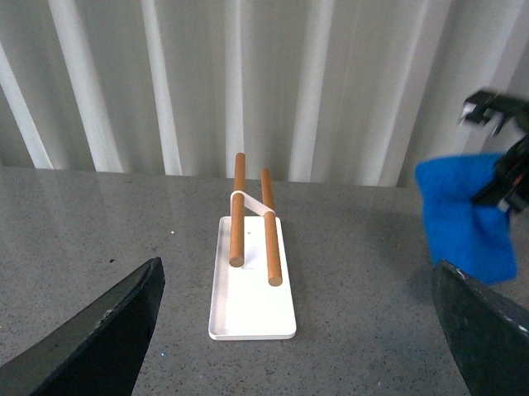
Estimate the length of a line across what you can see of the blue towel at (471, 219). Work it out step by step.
True size ~ 9.7 cm
Edge pixels: (425, 227), (509, 214)
Size in pixels = sqrt((509 - 425)**2 + (227 - 214)**2) = 85 px
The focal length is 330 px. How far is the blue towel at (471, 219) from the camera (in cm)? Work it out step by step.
Depth = focal length * true size / size in pixels = 330 * 9.7 / 85 = 37.7 cm
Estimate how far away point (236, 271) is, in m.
0.49
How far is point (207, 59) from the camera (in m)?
0.63
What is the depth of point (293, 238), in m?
0.57
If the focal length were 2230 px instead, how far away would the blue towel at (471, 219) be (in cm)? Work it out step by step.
Depth = focal length * true size / size in pixels = 2230 * 9.7 / 85 = 254.5 cm
